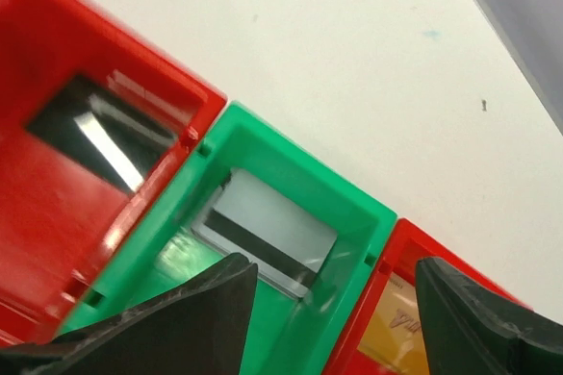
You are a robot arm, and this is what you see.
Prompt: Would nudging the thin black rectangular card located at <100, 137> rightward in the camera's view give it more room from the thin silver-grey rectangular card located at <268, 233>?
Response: no

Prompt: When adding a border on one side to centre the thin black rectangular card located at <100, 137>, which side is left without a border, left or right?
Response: right

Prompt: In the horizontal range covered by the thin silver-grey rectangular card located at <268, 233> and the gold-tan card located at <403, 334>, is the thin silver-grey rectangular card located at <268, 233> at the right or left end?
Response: left

